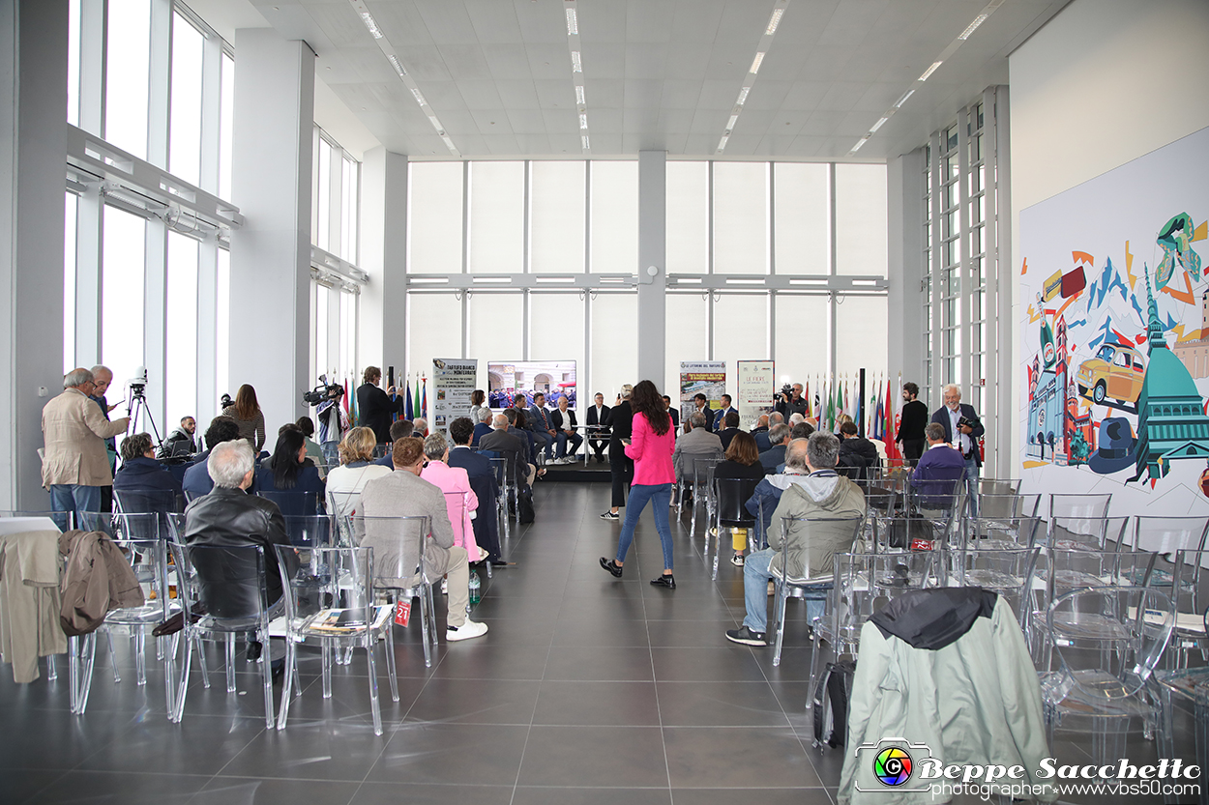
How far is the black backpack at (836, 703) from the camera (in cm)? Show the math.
Endpoints: (842, 660), (830, 747)
Actual size ~ 34.9 cm
Size in the image = sqrt((842 - 830)**2 + (747 - 660)**2) = 88 px
Focal length ~ 720 px
Depth = focal length * actual size / size in the image = 720 * 34.9 / 88 = 285.5 cm
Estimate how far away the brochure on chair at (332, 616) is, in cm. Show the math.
Endpoints: (311, 621), (389, 621)
Actual size ~ 35.7 cm
Size in the image = 389 - 311 = 78 px
Depth = focal length * actual size / size in the image = 720 * 35.7 / 78 = 329.5 cm
